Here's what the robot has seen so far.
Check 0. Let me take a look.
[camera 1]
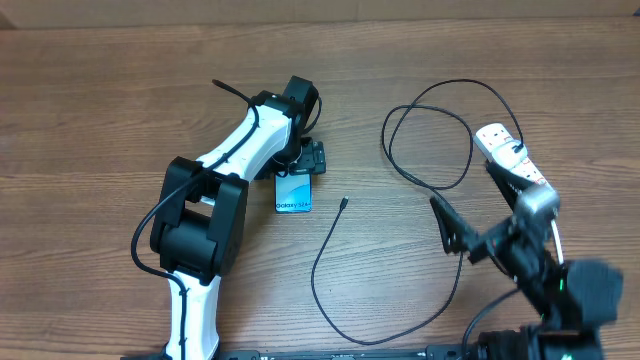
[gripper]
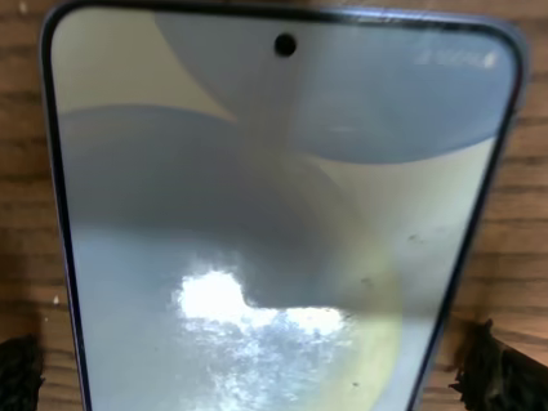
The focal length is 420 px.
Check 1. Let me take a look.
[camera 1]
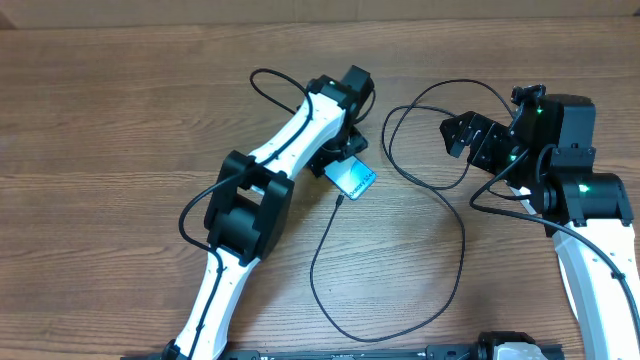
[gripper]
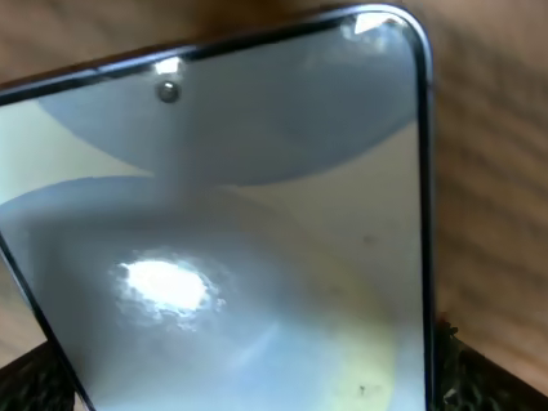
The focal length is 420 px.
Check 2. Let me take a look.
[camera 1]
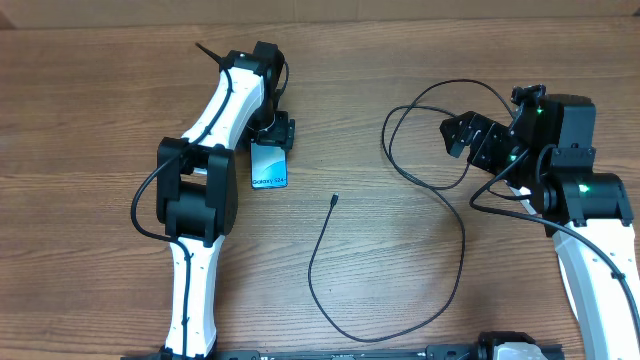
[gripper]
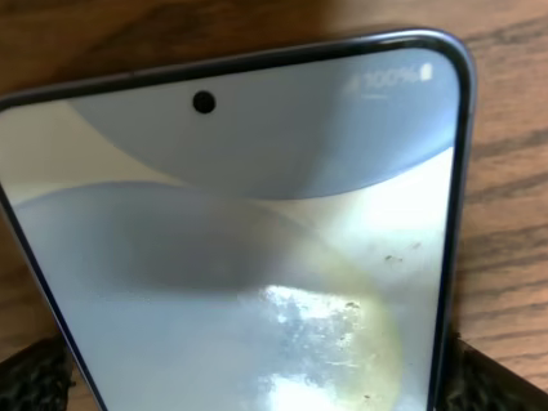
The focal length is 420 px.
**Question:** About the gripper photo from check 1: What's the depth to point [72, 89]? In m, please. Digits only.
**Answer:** 0.063

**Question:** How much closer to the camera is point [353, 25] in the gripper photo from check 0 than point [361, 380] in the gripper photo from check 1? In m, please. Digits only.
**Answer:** 0.023

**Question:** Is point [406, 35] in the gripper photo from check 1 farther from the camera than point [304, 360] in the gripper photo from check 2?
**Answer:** no

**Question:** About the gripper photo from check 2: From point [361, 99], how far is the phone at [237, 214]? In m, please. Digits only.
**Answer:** 0.027

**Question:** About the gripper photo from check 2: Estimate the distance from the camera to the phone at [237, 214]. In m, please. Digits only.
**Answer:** 0.072

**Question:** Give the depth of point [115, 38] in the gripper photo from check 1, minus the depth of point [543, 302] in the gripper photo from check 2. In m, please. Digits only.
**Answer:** -0.027

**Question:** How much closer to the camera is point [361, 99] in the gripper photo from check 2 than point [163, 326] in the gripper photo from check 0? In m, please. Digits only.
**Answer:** 0.022

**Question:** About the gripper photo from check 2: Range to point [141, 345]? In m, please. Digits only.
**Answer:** 0.085

